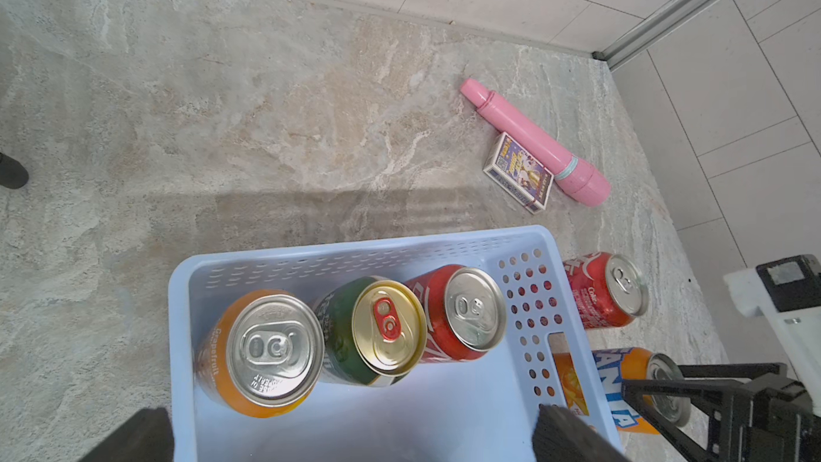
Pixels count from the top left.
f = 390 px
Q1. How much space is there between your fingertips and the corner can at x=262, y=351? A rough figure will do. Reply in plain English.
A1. Measured from the fingertips, the corner can at x=262, y=351 is 5 inches away.

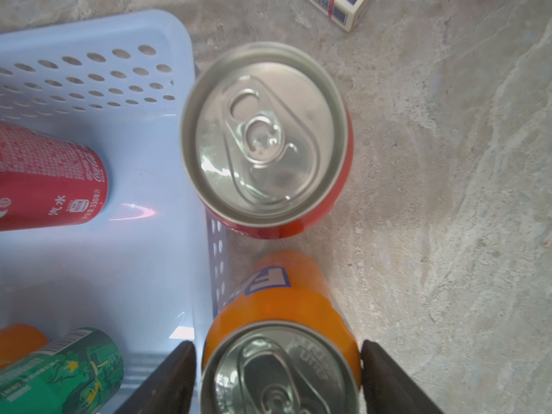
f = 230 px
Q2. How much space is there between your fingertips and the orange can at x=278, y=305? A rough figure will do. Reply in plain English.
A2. Measured from the fingertips, the orange can at x=278, y=305 is 1 inch away.

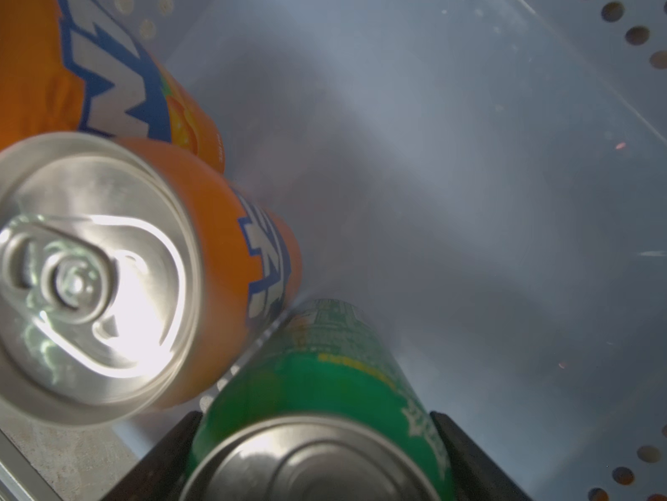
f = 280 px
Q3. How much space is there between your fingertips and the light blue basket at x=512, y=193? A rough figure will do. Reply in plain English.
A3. Measured from the fingertips, the light blue basket at x=512, y=193 is 6 inches away.

